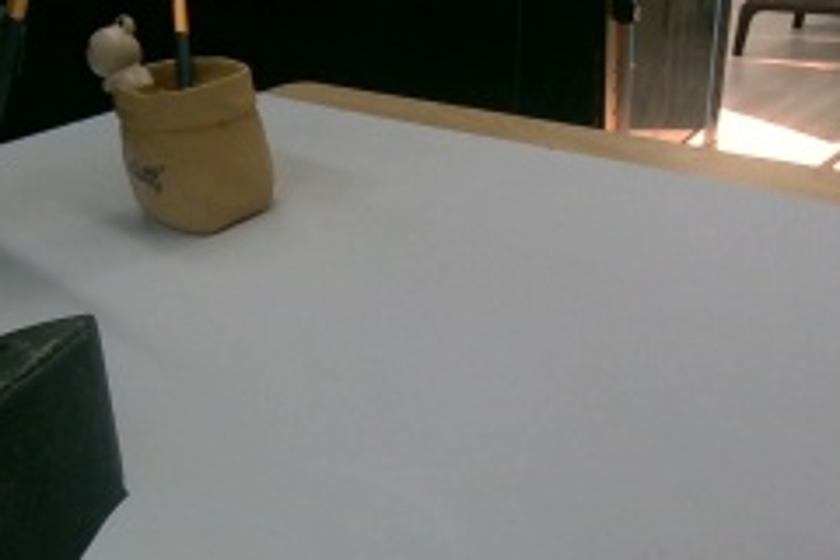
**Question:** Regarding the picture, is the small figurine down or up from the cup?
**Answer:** up

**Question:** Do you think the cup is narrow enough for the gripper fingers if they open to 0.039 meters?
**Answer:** No

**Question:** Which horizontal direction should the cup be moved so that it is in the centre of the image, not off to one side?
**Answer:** right

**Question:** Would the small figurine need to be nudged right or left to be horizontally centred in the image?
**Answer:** right

